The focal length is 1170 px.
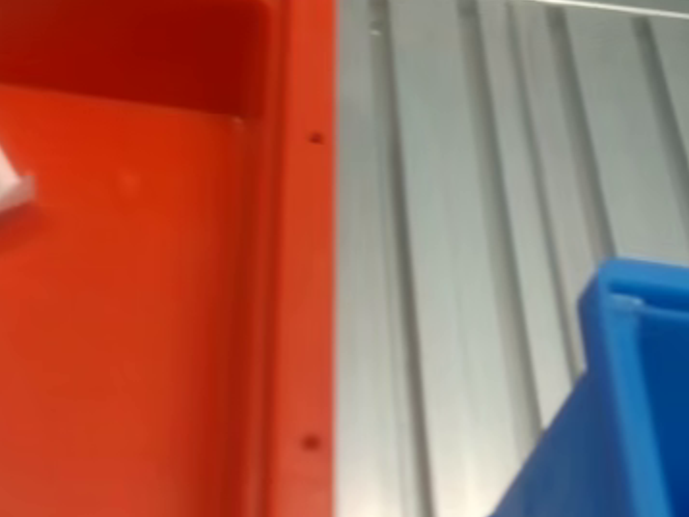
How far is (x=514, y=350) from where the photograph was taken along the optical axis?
1.362 ft

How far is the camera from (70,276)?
393mm

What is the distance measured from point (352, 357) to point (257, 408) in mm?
98

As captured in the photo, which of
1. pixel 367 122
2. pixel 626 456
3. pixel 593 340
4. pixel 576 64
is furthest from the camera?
pixel 576 64

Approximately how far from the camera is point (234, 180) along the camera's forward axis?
0.432m

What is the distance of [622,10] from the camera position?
54.0cm

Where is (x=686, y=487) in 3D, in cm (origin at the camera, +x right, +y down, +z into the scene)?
(9.8, 6.6, 34.7)

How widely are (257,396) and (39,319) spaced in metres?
0.107

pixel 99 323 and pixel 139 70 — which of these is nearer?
pixel 99 323

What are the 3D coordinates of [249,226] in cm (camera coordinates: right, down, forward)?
(-3.1, -1.0, 38.3)

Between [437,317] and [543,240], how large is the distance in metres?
0.060

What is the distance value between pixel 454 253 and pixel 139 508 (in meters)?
0.153

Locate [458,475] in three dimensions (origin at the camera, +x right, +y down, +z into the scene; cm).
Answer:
(3.7, 7.0, 38.1)

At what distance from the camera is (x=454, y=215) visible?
1.466ft

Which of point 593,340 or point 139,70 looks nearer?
point 593,340

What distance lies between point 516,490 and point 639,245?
151 millimetres

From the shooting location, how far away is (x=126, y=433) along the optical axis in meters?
0.364

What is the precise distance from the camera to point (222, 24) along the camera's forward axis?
41.3cm

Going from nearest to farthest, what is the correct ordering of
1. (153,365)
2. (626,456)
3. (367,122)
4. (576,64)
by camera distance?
(626,456) < (153,365) < (367,122) < (576,64)

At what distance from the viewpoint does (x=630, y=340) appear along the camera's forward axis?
27.5 cm

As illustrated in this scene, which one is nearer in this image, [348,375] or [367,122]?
[348,375]

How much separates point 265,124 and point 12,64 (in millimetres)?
117

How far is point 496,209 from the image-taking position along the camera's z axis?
453mm
